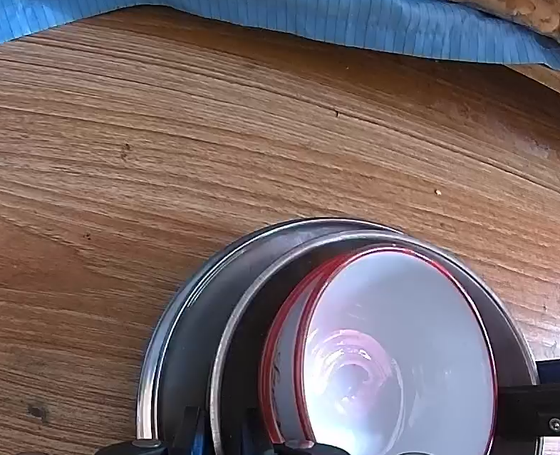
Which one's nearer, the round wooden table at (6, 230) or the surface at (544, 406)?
The surface at (544, 406).

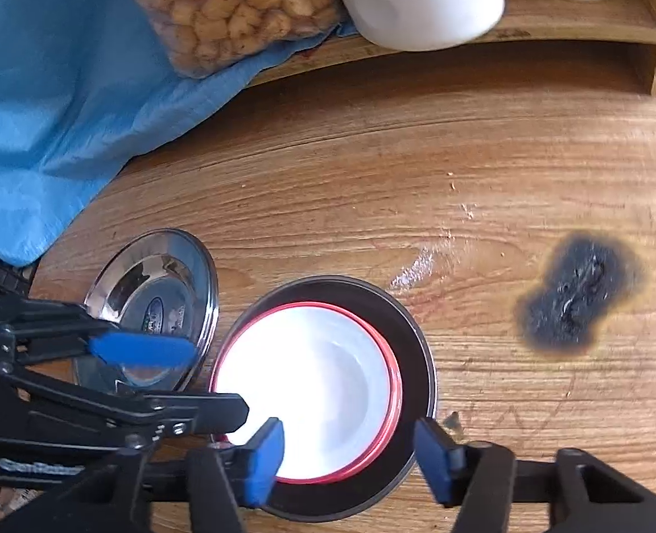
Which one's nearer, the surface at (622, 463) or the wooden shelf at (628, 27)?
The surface at (622, 463).

